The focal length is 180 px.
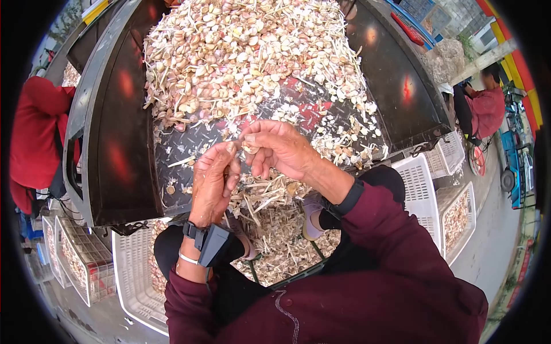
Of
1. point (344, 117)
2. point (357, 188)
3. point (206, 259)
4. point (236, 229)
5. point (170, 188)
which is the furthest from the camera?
point (236, 229)

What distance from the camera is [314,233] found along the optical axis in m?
0.653

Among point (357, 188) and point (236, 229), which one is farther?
point (236, 229)

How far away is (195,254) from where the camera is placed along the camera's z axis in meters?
0.235

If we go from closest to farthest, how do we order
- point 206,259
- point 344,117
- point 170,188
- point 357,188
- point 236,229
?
point 206,259 → point 357,188 → point 170,188 → point 344,117 → point 236,229

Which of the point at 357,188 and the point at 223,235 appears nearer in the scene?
the point at 223,235

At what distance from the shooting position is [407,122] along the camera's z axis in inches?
14.14

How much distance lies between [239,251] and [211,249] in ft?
1.320

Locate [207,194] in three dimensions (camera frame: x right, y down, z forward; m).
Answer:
(-0.106, 0.036, 0.248)

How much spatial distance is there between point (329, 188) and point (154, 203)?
387 mm

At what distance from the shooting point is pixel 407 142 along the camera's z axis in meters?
0.381

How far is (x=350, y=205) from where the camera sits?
0.276 meters

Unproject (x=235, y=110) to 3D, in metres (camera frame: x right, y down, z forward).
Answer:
(-0.108, -0.148, 0.415)

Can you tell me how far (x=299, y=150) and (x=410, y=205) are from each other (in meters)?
0.796

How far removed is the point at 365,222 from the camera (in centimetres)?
27.1

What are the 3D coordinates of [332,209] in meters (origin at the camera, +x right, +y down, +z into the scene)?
(0.100, 0.075, 0.315)

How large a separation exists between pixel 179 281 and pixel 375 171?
1.440 feet

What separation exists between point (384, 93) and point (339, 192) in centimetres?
35.5

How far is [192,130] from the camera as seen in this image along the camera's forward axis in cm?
40.8

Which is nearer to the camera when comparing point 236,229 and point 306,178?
point 306,178

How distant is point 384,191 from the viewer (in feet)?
0.893

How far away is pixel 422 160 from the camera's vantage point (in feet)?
1.915

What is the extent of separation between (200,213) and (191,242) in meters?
0.053
